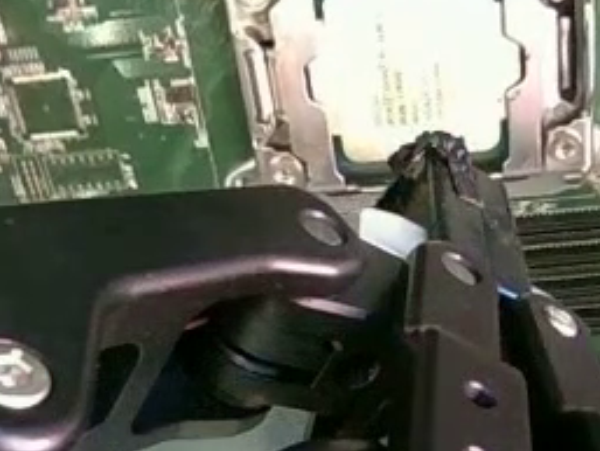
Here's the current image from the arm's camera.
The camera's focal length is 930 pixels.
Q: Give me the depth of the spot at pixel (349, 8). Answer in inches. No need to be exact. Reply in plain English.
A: The distance from the camera to the spot at pixel (349, 8) is 8 inches.
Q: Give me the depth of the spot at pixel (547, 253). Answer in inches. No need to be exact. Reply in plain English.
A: The distance from the camera to the spot at pixel (547, 253) is 10 inches.
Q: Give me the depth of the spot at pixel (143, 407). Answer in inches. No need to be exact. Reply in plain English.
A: The distance from the camera to the spot at pixel (143, 407) is 4 inches.
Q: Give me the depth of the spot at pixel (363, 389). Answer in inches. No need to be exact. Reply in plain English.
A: The distance from the camera to the spot at pixel (363, 389) is 4 inches.
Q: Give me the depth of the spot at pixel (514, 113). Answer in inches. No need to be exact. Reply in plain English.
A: The distance from the camera to the spot at pixel (514, 113) is 9 inches.
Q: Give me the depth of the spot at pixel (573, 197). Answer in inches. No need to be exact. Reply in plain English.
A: The distance from the camera to the spot at pixel (573, 197) is 9 inches.
